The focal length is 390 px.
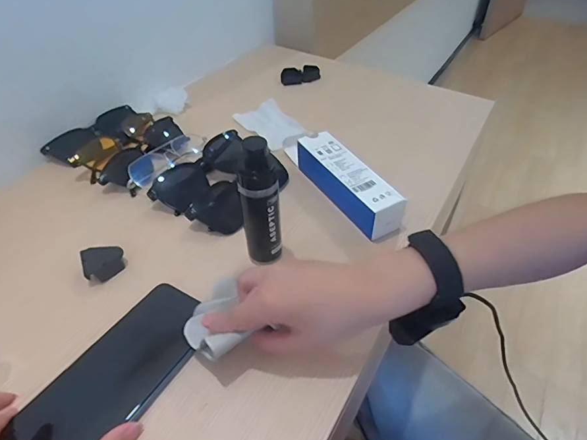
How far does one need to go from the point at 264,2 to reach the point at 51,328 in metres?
0.764

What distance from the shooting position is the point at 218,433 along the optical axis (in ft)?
1.023

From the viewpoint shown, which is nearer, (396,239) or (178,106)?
(396,239)

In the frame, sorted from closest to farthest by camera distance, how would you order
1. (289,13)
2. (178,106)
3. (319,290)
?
1. (319,290)
2. (178,106)
3. (289,13)

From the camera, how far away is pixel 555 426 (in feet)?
3.259

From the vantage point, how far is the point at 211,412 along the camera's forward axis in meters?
0.321

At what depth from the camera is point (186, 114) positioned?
0.659 metres

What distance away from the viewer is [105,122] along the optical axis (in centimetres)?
60.1

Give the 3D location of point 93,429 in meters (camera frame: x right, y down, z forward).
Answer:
(-0.162, 0.171, 0.337)

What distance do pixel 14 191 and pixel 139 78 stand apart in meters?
0.638

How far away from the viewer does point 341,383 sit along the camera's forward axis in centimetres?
33.2

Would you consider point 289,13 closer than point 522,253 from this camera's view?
No

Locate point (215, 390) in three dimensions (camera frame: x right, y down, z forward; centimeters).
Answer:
(-6.3, 14.1, 33.1)

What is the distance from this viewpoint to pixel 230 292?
0.371 meters

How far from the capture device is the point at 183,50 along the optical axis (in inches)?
40.04

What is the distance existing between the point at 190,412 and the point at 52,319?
164 mm

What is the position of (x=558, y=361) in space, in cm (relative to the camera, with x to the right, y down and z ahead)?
(71.8, 38.5, 100.9)

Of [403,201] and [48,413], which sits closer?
[48,413]

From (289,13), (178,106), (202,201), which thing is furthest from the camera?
(289,13)

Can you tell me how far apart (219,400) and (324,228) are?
215 mm

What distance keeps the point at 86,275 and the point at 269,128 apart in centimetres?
33.3

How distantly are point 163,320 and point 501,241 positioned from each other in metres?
0.311

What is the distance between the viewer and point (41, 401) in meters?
0.334
